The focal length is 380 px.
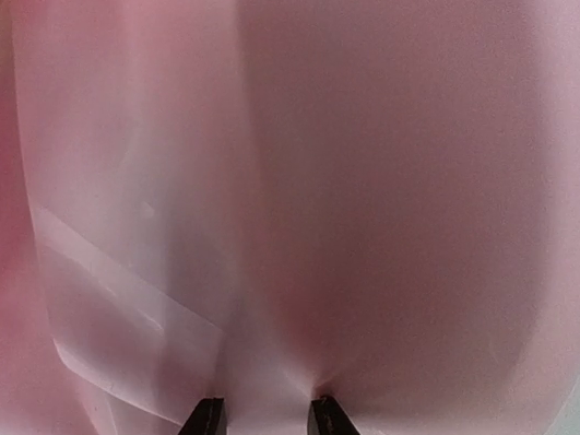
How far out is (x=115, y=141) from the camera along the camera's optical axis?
102mm

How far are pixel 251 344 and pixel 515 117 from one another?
0.093 metres

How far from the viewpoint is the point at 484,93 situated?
0.084 m

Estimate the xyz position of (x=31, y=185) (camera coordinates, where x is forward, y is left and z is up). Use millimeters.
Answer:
(110, 90, 12)

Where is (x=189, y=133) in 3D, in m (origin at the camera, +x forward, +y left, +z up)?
(0.097, 0.027, 0.023)

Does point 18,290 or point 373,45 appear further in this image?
point 18,290

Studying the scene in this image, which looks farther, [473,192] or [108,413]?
[108,413]

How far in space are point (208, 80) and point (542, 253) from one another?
0.330ft

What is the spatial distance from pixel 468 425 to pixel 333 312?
5.6 cm

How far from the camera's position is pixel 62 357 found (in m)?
0.116

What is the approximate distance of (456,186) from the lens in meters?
0.087

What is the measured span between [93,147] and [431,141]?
9.7cm

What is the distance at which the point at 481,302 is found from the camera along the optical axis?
0.290ft

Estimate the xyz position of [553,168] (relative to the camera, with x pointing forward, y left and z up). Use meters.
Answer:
(0.083, -0.070, 0.013)

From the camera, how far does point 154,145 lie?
0.328 ft

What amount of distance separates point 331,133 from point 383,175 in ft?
0.053

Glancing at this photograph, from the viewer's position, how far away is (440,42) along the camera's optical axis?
84mm

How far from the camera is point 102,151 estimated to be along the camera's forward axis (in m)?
0.103

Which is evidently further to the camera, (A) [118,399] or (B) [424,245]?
(A) [118,399]

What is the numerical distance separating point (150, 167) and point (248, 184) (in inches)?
1.18

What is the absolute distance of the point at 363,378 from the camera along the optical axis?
9.4 centimetres
